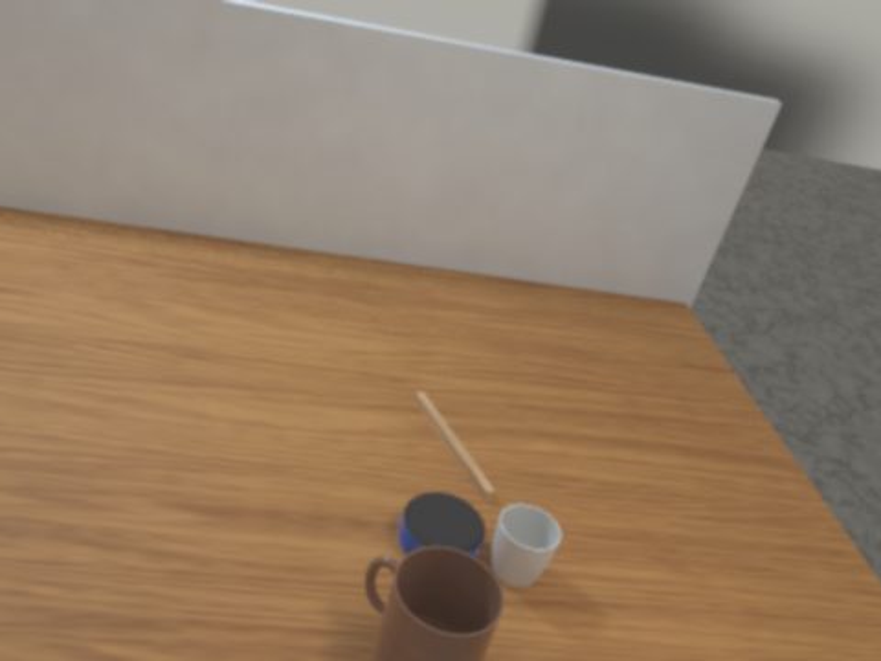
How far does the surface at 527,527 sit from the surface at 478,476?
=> 3.9 inches
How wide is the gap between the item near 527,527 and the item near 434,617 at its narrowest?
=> 3.1 inches
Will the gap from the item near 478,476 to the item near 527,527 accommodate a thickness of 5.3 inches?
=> nope
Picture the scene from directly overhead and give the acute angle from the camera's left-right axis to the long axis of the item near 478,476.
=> 62 degrees
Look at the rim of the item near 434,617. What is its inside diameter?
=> 3.6 inches
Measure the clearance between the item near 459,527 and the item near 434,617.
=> 2.2 inches
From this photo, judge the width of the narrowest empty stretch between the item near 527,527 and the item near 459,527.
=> 0.4 inches
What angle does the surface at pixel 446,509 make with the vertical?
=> 90 degrees
